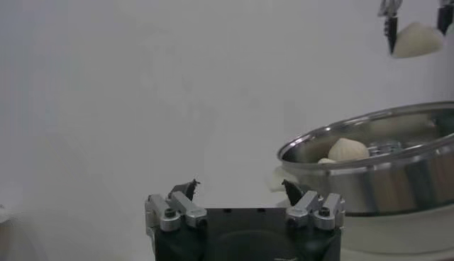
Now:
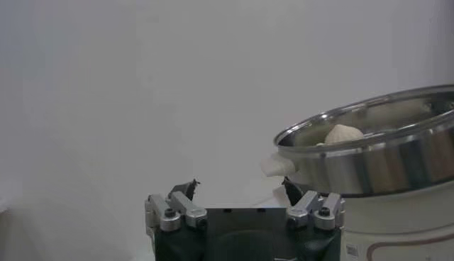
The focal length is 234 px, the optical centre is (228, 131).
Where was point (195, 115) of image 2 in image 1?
[198, 125]
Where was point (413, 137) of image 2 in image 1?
[419, 157]
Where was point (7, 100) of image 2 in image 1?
[11, 108]
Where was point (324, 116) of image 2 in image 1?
[328, 129]
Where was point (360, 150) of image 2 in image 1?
[365, 169]
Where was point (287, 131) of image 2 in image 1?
[290, 144]
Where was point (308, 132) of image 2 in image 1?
[312, 144]
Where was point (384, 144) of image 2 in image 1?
[390, 164]
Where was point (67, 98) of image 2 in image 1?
[71, 107]
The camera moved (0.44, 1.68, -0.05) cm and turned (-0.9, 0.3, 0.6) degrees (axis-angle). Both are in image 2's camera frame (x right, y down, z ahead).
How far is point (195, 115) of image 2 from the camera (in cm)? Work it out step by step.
In image 1: (198, 125)
Lens distortion: small
Without the rotation = (198, 125) rotated by (0.9, -0.3, -0.6) degrees = (197, 122)
Disparity in y = 122 - 115 = 7 px, too small to triangulate
Depth ~ 66.3 cm
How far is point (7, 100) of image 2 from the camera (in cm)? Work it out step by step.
In image 1: (11, 108)
Lens distortion: small
Without the rotation = (11, 108) rotated by (0.9, -0.3, -0.6) degrees = (8, 106)
Disparity in y = 106 - 100 = 6 px, too small to triangulate
Depth ~ 57.2 cm
